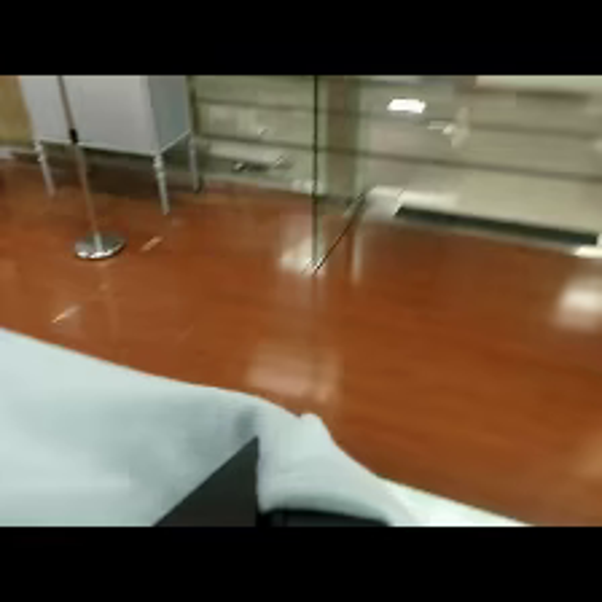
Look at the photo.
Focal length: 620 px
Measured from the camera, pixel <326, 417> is 165 centimetres away.
